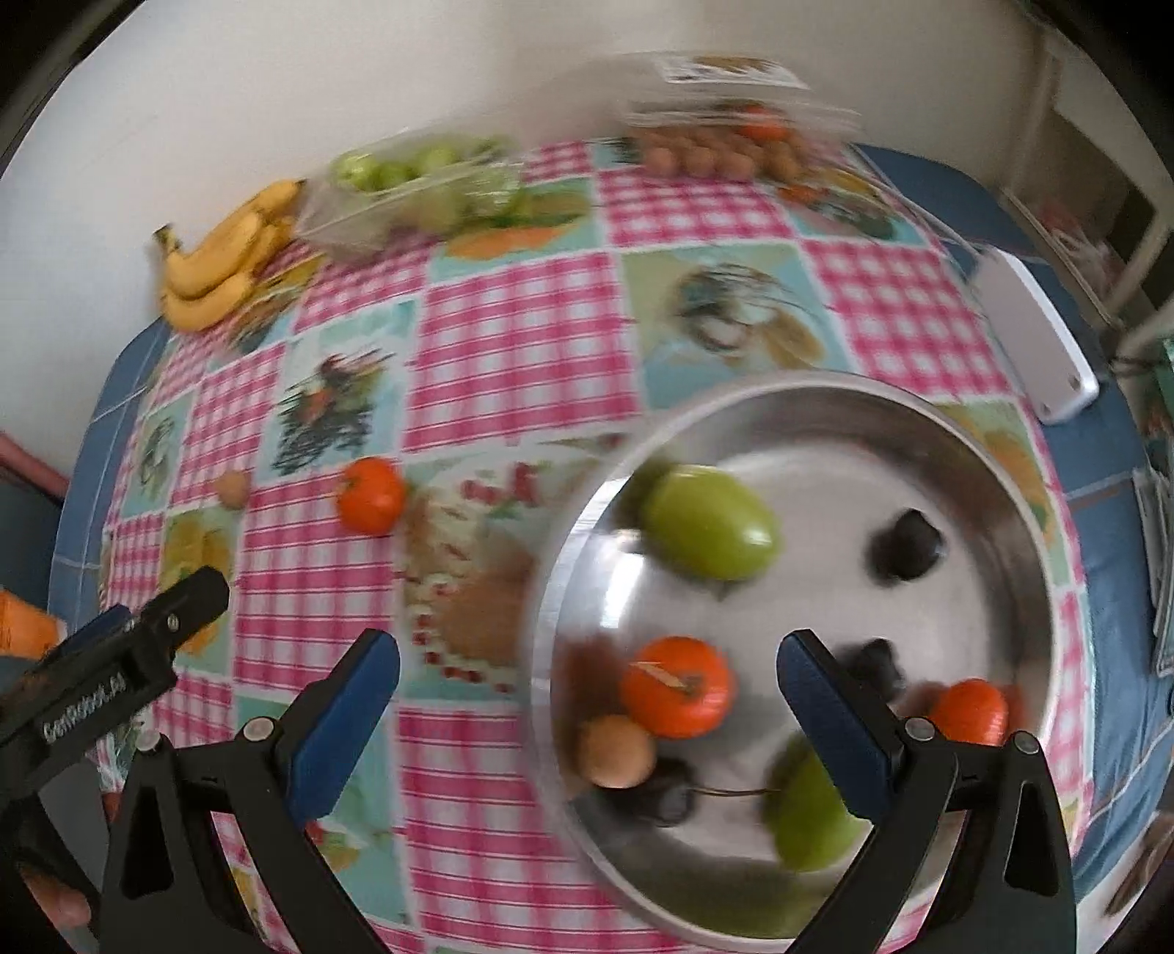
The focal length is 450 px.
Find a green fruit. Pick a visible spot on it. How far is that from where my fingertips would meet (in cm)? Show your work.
Where the fingertips would meet: pixel (588, 628), depth ≈ 12.9 cm
Green fruit: pixel (709, 529), depth ≈ 15.5 cm
Forward = object depth - fingertip depth = 15.5 - 12.9 = 2.6 cm
Right of the fingertips ≈ 4.3 cm
Down from the fingertips ≈ -2.8 cm
Distance = √(forward² + right² + down²) = √(2.6² + 4.3² + (-2.8)²) = 5.8 cm
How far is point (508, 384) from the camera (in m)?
0.23
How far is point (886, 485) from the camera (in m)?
0.18
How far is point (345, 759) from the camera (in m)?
0.07
